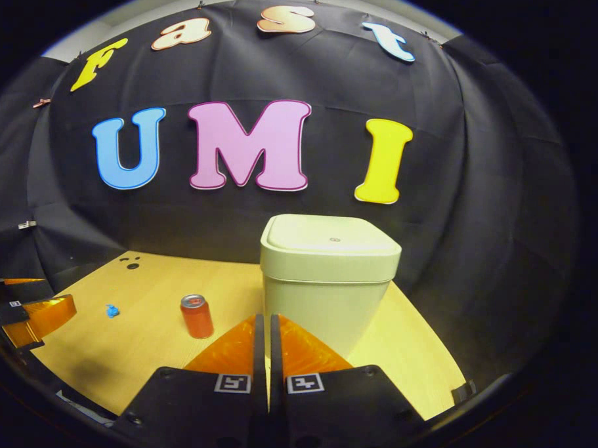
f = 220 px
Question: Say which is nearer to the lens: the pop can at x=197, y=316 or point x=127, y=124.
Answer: Looks like the pop can at x=197, y=316.

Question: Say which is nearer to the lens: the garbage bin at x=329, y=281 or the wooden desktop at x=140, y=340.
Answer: Looks like the garbage bin.

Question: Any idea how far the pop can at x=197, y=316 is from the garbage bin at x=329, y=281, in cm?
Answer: Roughly 27.8 centimetres.

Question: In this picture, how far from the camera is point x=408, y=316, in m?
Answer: 0.453 metres.

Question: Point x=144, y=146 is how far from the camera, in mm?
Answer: About 477 millimetres.

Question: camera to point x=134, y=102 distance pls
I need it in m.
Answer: The camera is 0.402 metres from point x=134, y=102.

